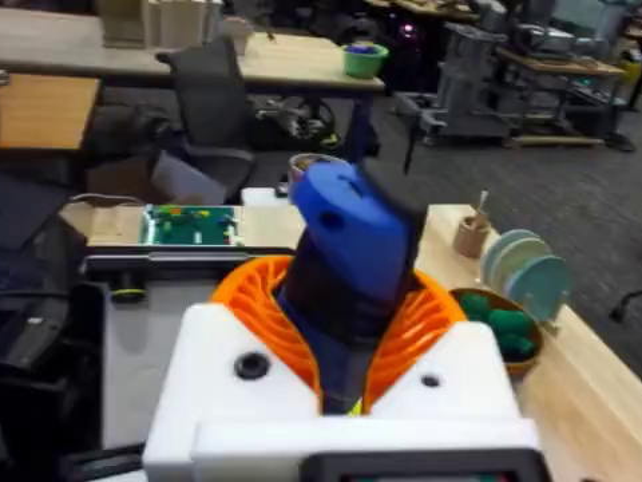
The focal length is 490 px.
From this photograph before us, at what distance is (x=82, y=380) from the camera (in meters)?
0.366

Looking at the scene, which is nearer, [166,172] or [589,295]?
[166,172]

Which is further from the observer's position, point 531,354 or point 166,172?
point 166,172

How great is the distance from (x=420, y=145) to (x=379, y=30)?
1.183m

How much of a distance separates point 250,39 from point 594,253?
2.274 metres

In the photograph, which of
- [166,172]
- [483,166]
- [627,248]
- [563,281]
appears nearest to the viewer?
[563,281]

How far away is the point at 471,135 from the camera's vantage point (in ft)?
13.367

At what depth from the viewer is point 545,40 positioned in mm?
3804

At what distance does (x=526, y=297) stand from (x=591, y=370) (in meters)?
0.136

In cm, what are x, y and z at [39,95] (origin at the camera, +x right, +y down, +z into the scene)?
(-92.2, -47.7, 162.5)

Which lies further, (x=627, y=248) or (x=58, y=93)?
(x=627, y=248)

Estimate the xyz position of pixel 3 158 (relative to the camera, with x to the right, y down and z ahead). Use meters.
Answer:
(-0.826, -0.215, 1.296)

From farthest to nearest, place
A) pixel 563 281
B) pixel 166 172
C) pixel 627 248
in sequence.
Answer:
pixel 627 248
pixel 166 172
pixel 563 281

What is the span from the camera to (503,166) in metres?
3.797

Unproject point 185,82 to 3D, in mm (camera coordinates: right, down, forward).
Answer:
(-458, -537, 1660)

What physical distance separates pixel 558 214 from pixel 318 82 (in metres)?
1.974

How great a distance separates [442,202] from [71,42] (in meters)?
2.222

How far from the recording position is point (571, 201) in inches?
133.36

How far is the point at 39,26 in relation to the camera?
2464mm

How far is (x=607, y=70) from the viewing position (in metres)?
3.904

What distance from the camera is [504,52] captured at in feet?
12.508

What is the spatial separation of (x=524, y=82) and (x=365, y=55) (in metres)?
2.630

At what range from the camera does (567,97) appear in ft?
14.675
